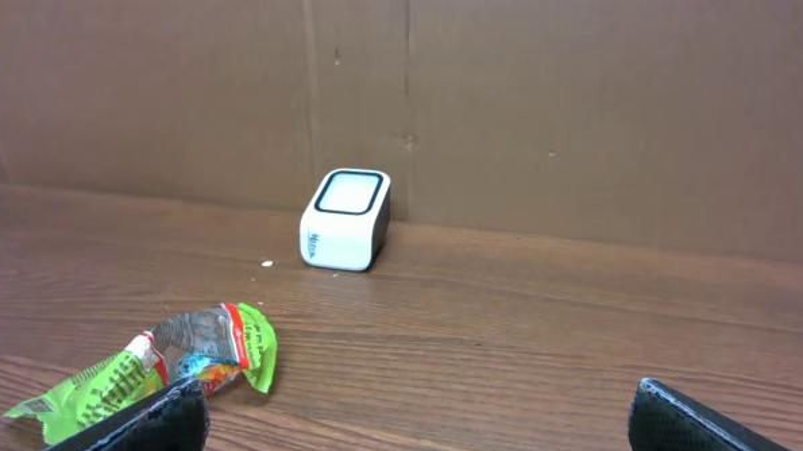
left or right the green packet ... Left.
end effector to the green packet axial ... 198mm.
